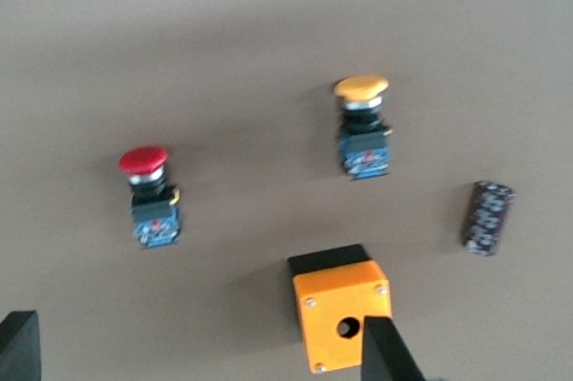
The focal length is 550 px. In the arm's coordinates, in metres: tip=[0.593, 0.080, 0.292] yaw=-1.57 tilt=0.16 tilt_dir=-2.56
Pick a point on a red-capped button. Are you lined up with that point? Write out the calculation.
Red-capped button: at (142, 161)
Spot straight below the gripper: (192, 110)
Error right in the image ≈ -0.040 m
Error up in the image ≈ -0.035 m
Image right, in the arm's axes = (cos(yaw), sin(yaw)) = (cos(-1.57), sin(-1.57)) = (0.001, -1.000)
Image up, in the arm's axes = (-sin(yaw), cos(yaw)) = (1.000, 0.001)
Move = error right × image right + error up × image up = -0.040 × (0.001, -1.000) + (-0.035) × (1.000, 0.001) = (-0.035, 0.040) m
Goal = tip + move = (0.593, 0.080) + (-0.035, 0.040) = (0.558, 0.120) m
Length of the move = √((-0.035)² + 0.040²) = 0.053 m
Lined up (within 0.02 m)? 0.053 ≥ 0.02, so no
